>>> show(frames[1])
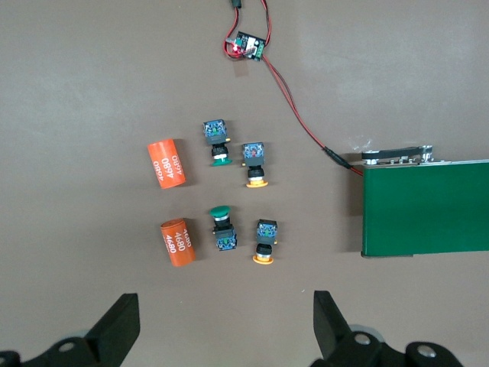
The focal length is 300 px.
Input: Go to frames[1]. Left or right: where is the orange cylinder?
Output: left
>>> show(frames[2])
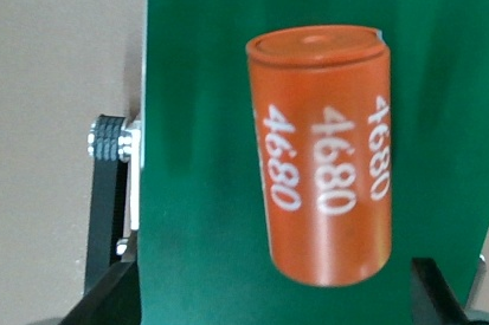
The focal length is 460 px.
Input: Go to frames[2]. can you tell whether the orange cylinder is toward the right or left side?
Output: right
